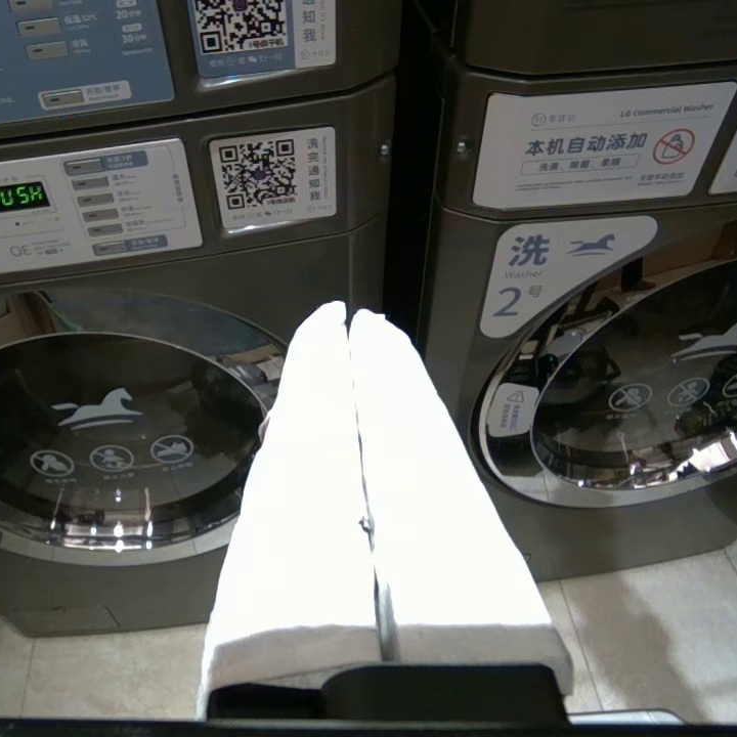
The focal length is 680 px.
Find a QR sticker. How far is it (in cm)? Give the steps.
Pixel: (251, 29)
Edges: (196, 27), (288, 27)
Apparent size = 288 - 196 = 92 px
Actual size: about 6.3 cm
Depth = focal length * actual size / apparent size = 680 * 6.3 / 92 = 46.6 cm
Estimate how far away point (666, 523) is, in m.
1.119
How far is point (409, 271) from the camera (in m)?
0.739
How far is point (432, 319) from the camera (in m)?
0.728
